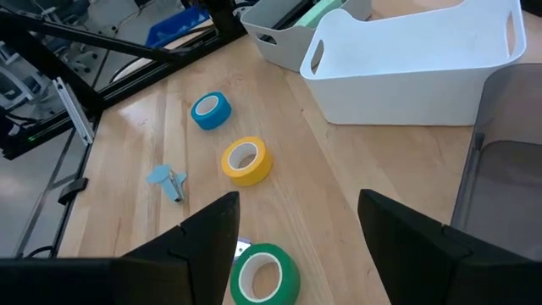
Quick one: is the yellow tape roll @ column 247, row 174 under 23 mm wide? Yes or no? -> No
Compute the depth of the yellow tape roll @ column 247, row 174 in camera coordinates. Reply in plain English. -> Maybe 327 mm.
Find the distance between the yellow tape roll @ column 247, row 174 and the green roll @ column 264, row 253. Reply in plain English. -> Approximately 100 mm.
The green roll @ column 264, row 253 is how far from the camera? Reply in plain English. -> 257 mm.
